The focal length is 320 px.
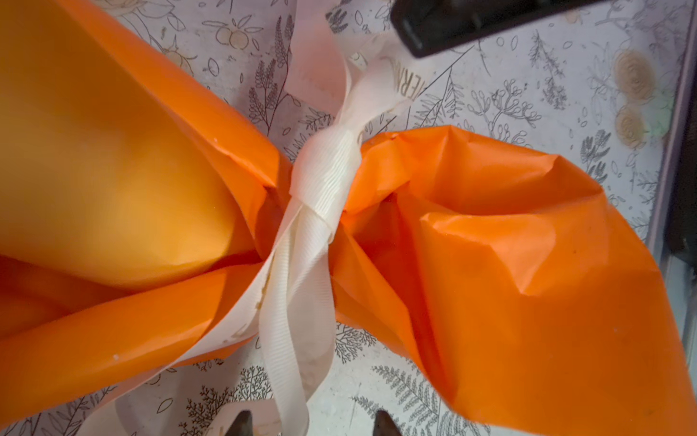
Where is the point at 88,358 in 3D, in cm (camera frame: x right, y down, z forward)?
(-6.5, 3.3, 7.1)

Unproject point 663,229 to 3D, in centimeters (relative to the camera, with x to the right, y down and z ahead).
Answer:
(22.2, 0.9, 25.3)

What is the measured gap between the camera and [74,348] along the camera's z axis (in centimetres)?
7.1

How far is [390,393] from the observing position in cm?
17.0

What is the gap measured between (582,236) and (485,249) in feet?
0.17

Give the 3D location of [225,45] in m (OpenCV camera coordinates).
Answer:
(-0.069, -0.088, 0.178)

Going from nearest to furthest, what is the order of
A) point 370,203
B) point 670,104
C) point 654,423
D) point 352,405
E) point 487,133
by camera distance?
point 654,423 → point 370,203 → point 352,405 → point 487,133 → point 670,104

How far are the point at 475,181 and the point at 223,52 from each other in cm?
14.8

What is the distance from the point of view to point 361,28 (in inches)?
8.14

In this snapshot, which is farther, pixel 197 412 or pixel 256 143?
pixel 197 412

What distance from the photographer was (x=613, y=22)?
27.6cm

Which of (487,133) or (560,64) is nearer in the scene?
(487,133)

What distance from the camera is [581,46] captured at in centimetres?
26.1

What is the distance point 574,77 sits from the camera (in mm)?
254

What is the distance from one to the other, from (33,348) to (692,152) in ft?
1.28

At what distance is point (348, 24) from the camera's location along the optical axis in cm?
20.4

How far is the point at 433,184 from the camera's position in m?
0.17

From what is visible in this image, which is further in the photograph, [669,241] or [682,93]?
[682,93]

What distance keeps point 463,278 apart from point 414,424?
0.11 meters

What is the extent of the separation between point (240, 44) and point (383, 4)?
9.5 centimetres

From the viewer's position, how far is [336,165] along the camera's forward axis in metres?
0.10

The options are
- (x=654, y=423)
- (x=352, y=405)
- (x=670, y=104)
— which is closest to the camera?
(x=654, y=423)

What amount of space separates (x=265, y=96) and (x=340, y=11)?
0.07 metres
